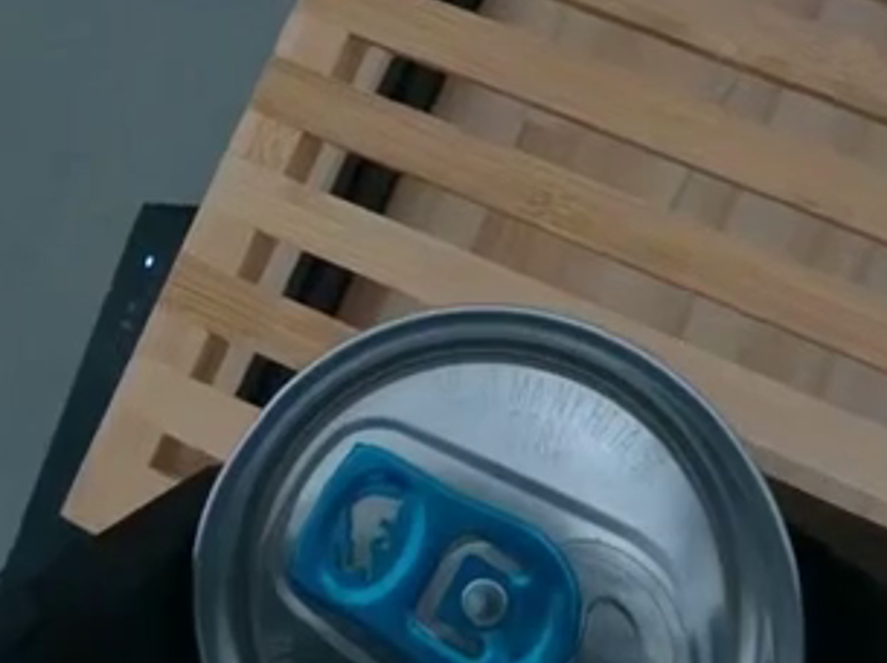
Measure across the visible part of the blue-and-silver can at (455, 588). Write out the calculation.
Actual size ≈ 5.2 cm
Edges: (196, 588), (798, 588)
Apparent size = 798 − 196 = 602 px
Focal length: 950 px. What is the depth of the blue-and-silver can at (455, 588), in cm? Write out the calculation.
Distance = focal length × actual size ÷ apparent size = 950 × 5.2 ÷ 602 = 8.2 cm
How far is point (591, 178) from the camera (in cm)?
22.1
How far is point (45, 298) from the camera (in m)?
1.24
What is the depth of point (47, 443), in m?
1.21
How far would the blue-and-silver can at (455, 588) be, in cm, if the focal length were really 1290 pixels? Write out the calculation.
Distance = focal length × actual size ÷ apparent size = 1290 × 5.2 ÷ 602 = 11.1 cm
